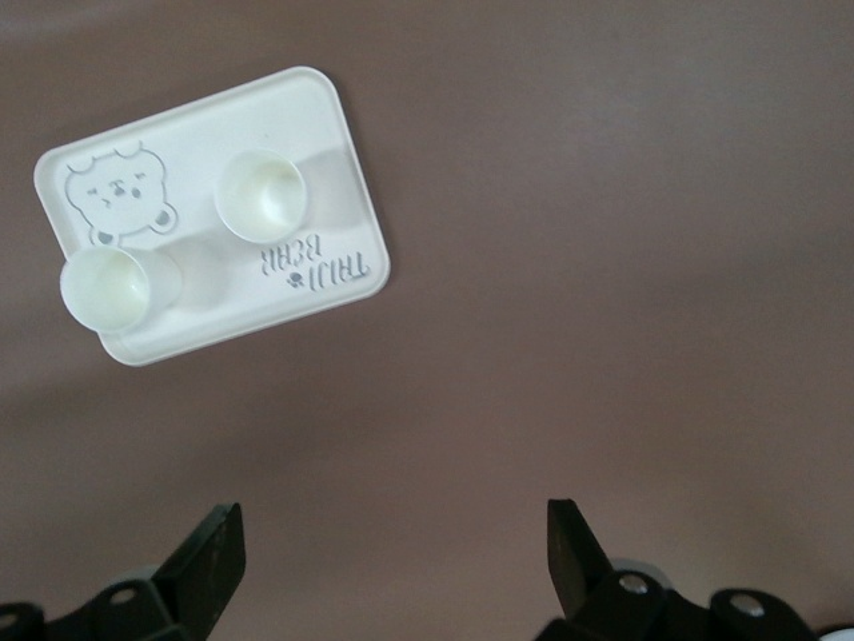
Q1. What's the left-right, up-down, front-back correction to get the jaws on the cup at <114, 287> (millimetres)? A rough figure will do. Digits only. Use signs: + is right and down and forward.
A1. [-272, -56, 310]

